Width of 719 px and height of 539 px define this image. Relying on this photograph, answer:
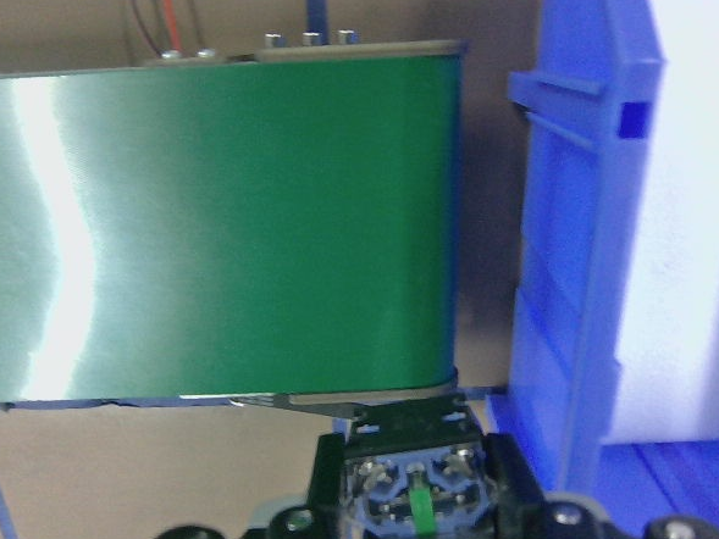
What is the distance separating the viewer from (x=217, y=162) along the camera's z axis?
0.23 metres

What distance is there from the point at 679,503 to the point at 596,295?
0.604ft

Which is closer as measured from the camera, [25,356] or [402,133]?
[402,133]

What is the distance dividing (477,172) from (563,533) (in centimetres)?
22.4

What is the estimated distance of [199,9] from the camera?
0.28 m

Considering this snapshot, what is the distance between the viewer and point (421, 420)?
0.502 ft

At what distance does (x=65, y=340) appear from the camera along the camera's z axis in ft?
0.87

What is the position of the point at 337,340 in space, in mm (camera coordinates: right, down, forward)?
(-10, 33, 262)

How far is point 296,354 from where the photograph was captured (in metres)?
0.27

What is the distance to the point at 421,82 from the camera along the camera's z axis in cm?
21.6

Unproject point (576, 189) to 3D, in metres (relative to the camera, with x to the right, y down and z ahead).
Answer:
(0.082, -0.030, 0.212)

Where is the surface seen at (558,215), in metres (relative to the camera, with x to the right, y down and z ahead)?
(0.085, -0.023, 0.239)

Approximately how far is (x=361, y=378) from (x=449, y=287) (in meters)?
0.06

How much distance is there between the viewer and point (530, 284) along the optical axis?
293mm

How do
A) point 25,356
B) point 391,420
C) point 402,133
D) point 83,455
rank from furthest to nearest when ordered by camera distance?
point 83,455
point 25,356
point 402,133
point 391,420

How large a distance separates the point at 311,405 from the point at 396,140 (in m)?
0.14

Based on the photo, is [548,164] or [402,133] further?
[548,164]

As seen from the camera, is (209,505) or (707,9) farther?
(209,505)

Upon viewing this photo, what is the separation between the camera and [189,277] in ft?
0.83

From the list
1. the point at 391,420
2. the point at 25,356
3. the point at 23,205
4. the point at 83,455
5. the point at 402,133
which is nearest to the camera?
the point at 391,420

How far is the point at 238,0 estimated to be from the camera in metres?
0.27

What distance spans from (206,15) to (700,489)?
352 mm

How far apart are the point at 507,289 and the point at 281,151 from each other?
0.538 feet
